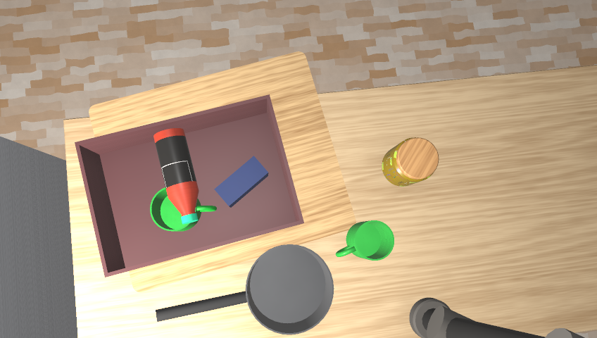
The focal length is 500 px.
What's the depth of the block at [241, 182] in this frame (millimeters)?
=> 1011 mm.
is the surface at [340, 212] further away than 570 mm from cam
=> Yes.
Given 700 mm, is the pot at [276, 291] nearer the camera than that?
=> No.
